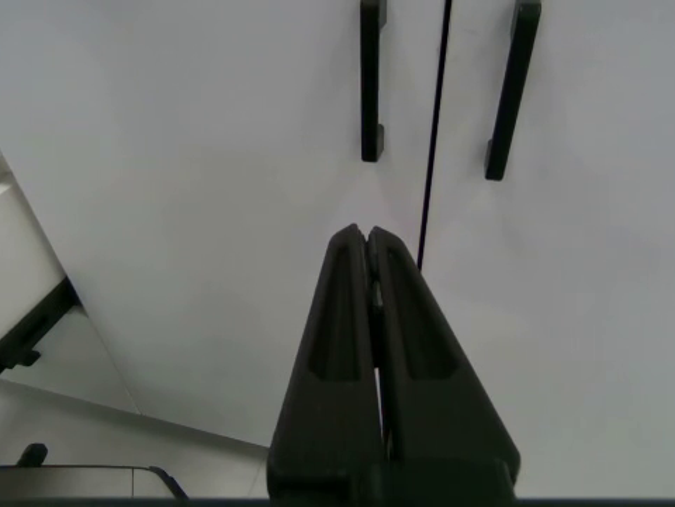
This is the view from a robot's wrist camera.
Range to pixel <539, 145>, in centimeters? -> 26.2 centimeters.
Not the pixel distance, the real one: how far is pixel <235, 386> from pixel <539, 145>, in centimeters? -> 43.9 centimeters.
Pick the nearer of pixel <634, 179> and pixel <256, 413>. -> Pixel <634, 179>.
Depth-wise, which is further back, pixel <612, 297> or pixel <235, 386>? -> Pixel <235, 386>.
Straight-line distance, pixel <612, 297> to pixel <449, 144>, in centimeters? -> 16.0 centimeters.
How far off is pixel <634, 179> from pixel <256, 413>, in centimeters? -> 48.9 centimeters.
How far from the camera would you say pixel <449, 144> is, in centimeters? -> 27.8 centimeters.
